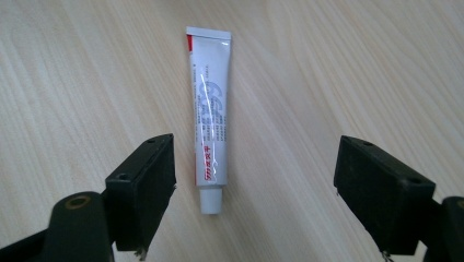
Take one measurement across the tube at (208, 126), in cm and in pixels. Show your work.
Physical span ≈ 13.3 cm
Edges: (208, 30), (208, 213)
Apparent span = 213 - 30 = 183 px
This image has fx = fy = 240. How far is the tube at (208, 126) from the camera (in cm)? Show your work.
Distance = focal length · physical span / apparent span = 240 · 13.3 / 183 = 17.4 cm
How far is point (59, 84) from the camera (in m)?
0.164
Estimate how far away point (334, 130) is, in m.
0.192
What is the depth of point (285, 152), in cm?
18.2
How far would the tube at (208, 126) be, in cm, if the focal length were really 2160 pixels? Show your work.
Distance = focal length · physical span / apparent span = 2160 · 13.3 / 183 = 157.0 cm
